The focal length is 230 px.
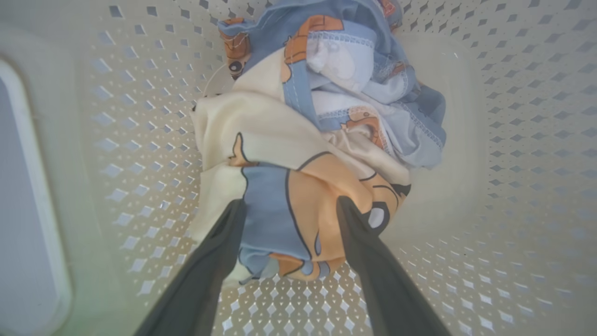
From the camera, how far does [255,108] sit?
106mm

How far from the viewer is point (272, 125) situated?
0.104 meters
